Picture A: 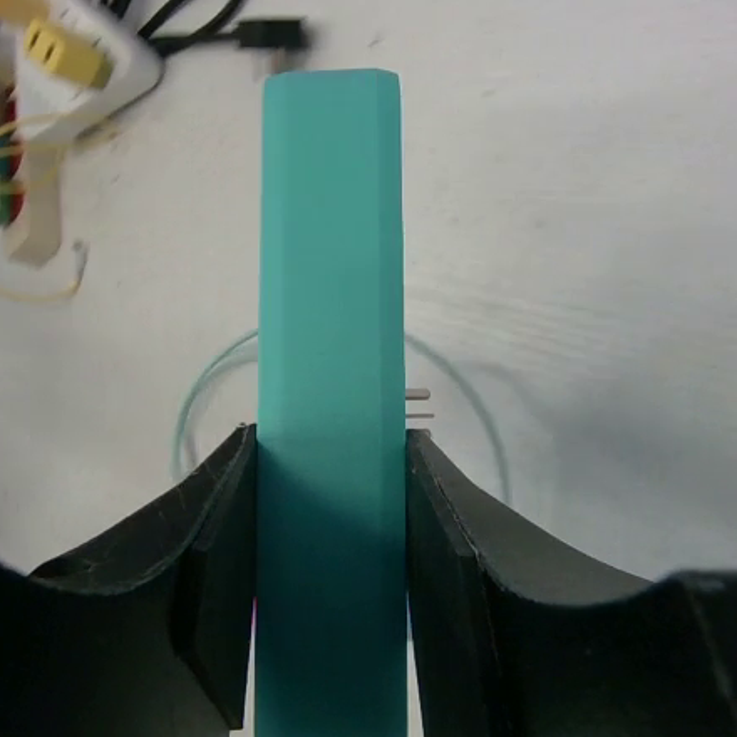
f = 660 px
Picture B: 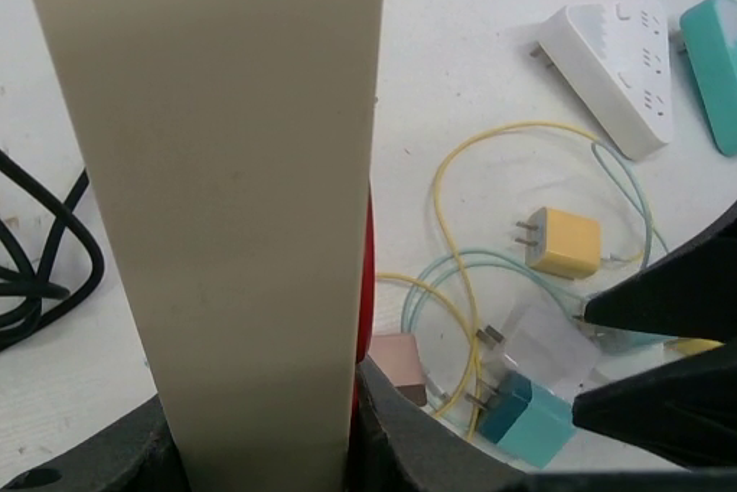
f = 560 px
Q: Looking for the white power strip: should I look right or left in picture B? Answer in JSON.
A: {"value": "right"}
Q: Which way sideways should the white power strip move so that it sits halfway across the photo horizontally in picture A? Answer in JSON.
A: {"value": "right"}
